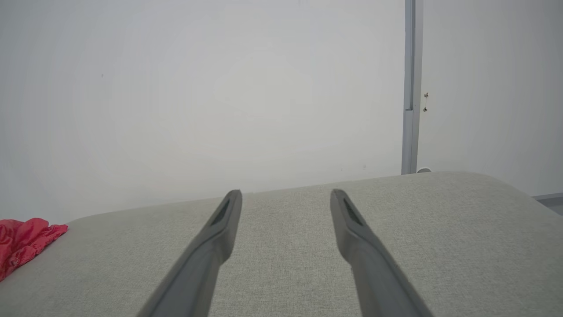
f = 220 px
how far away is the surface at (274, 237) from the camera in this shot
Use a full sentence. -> The surface at (274, 237) appears at a camera distance of 33.3 centimetres.
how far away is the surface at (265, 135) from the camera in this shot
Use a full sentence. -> The surface at (265, 135) appears at a camera distance of 61.3 centimetres.
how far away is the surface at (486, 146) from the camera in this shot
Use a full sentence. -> The surface at (486, 146) appears at a camera distance of 64.6 centimetres.
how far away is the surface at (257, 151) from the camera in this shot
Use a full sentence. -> The surface at (257, 151) appears at a camera distance of 63.2 centimetres.
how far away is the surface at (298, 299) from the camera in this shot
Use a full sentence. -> The surface at (298, 299) appears at a camera distance of 23.8 centimetres.
